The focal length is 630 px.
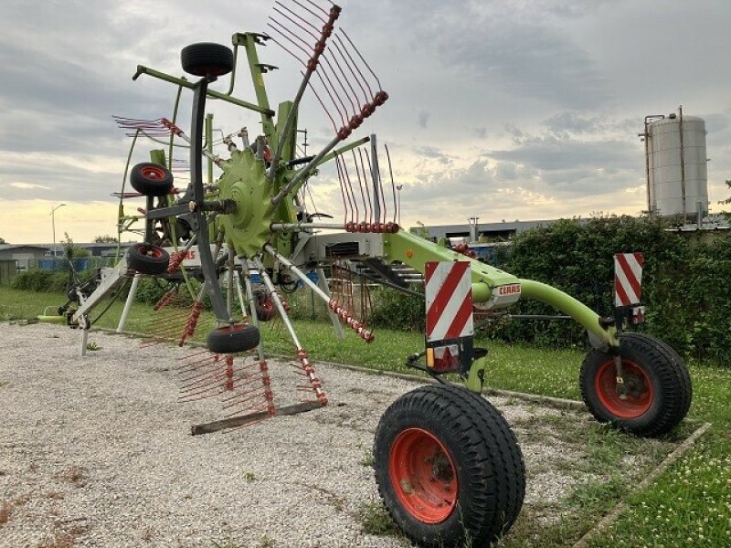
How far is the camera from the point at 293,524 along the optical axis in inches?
140

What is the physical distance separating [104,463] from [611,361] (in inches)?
155

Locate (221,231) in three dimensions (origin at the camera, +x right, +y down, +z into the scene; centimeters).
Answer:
(-141, -42, 615)

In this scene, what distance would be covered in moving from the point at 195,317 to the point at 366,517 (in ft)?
10.4

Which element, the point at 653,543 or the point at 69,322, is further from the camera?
the point at 69,322

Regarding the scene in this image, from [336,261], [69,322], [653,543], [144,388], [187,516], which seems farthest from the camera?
[69,322]

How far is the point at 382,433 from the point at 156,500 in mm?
1616

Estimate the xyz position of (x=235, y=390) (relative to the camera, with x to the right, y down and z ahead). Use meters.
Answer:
(-1.46, 1.31, 7.07)

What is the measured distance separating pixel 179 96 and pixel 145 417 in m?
3.26

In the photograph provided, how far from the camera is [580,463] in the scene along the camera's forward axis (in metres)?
4.34

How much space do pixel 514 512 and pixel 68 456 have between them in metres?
3.60

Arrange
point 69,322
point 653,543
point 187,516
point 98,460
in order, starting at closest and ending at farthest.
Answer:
point 653,543 < point 187,516 < point 98,460 < point 69,322

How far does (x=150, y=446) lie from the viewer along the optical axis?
5.10 meters

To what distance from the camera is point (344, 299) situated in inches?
217

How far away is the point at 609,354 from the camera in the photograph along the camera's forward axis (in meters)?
4.86

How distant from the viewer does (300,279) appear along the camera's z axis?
5.58 meters

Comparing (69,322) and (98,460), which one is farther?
(69,322)

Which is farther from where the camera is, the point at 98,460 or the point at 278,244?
the point at 278,244

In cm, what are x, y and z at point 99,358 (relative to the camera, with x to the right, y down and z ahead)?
(-406, 129, 958)

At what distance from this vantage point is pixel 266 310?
8125 millimetres

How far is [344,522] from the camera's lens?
3.54 m

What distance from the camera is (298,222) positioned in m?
5.76

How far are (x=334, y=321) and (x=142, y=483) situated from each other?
9.58ft
